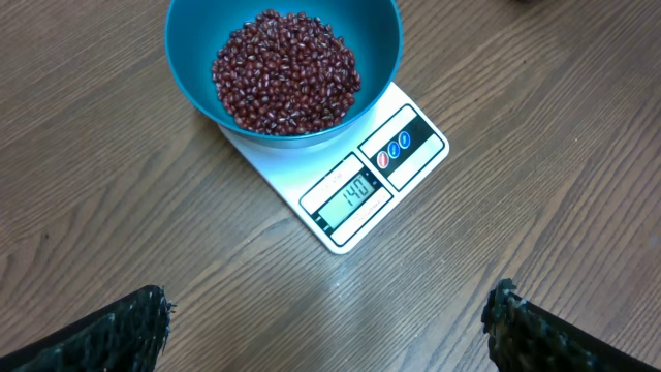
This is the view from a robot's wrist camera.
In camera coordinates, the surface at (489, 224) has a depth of 12 inches.
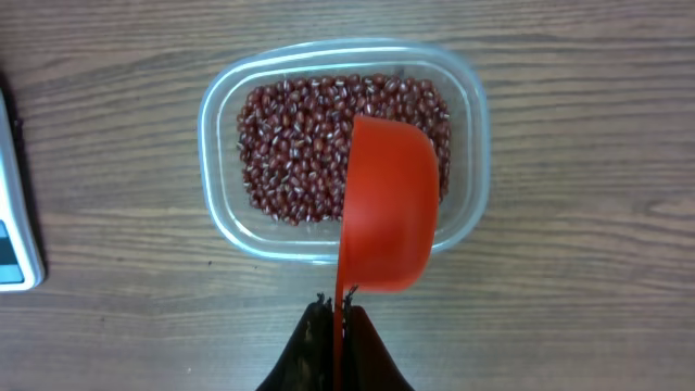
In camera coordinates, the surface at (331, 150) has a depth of 9 inches.
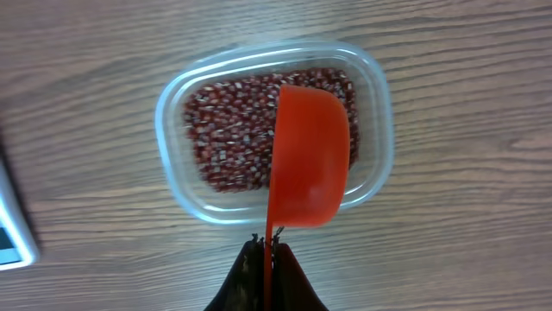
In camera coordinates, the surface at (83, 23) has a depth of 10 inches.
